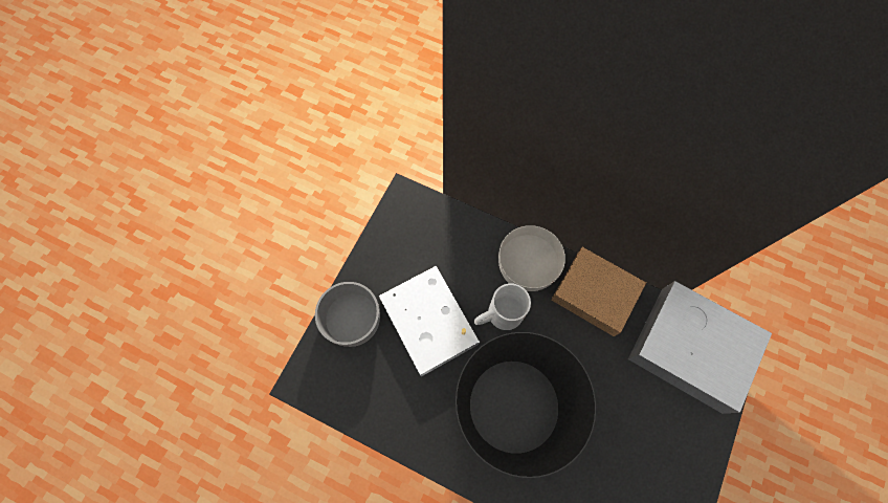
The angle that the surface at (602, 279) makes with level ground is 0 deg.
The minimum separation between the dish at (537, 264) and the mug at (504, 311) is 0.015m.
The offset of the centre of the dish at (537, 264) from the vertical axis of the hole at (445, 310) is 0.198m.
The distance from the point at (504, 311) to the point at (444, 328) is 0.126m.
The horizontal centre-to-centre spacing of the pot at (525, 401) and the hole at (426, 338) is 0.201m.
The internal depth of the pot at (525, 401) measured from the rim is 0.142m.
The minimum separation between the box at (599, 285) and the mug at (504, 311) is 0.059m.
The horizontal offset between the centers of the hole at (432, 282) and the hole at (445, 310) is 0.061m.
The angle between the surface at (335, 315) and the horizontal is 0 deg.
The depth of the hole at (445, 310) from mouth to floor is 0.007m.
